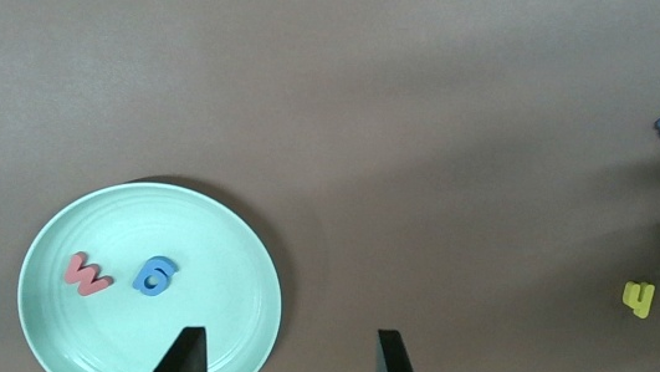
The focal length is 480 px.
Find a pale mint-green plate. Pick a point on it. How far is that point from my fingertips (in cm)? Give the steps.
Where the fingertips would meet: at (290, 366), depth ≈ 16.4 cm
Pale mint-green plate: at (95, 340), depth ≈ 39.6 cm
Forward = object depth - fingertip depth = 39.6 - 16.4 = 23.2 cm
Right of the fingertips ≈ -17.7 cm
Down from the fingertips ≈ 6.7 cm
Total distance = √(forward² + right² + down²) = √(23.2² + (-17.7)² + 6.7²) = 29.9 cm
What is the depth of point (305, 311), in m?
0.414
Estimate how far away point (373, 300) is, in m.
0.418
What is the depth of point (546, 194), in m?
0.414
